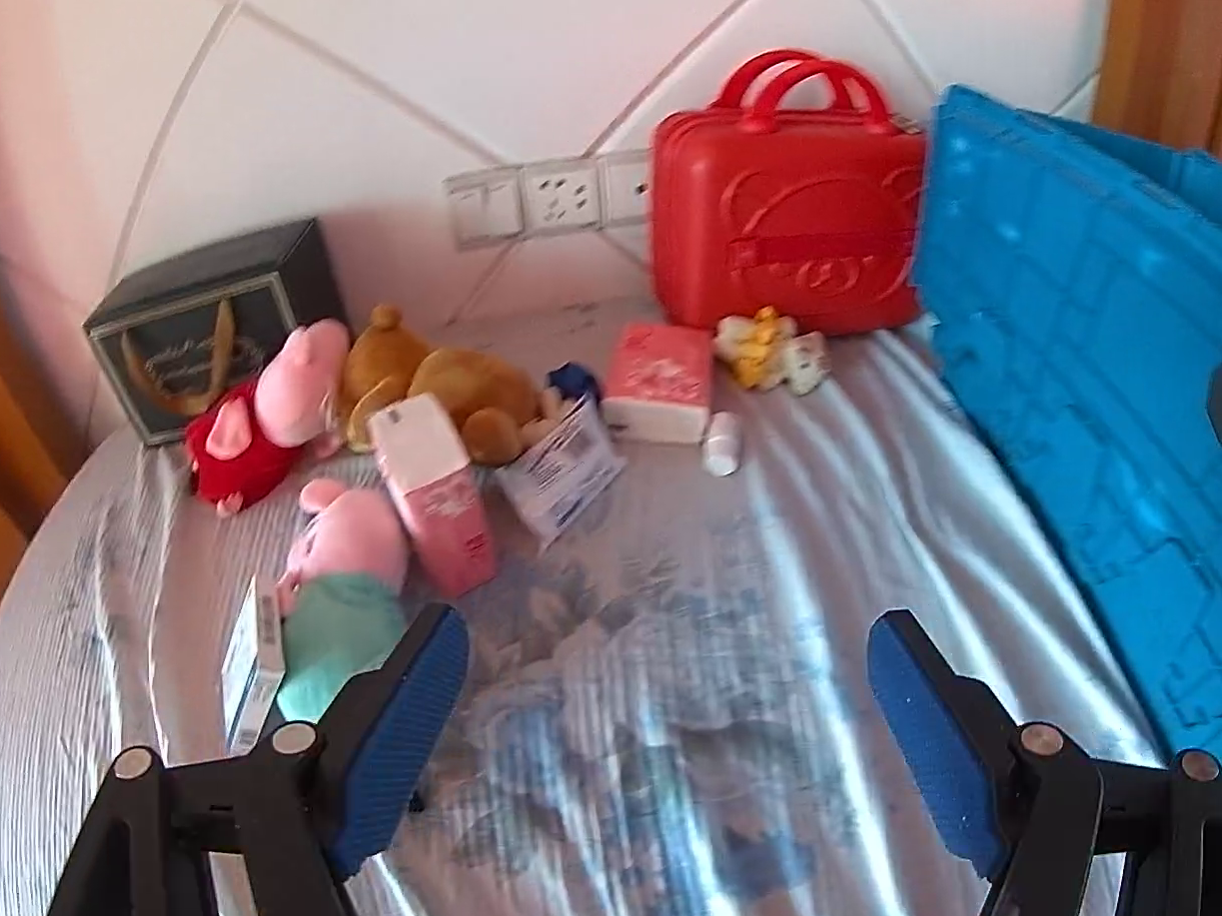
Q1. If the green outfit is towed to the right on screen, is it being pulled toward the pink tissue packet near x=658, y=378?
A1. Yes

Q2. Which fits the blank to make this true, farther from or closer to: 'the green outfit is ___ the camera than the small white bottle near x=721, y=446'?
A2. Closer to

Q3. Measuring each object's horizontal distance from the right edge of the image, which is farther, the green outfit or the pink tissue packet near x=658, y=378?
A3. The green outfit

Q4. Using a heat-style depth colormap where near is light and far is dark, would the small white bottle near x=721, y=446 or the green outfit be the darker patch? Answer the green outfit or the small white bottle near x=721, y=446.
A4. The small white bottle

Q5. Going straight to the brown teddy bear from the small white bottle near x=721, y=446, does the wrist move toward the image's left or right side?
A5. Left

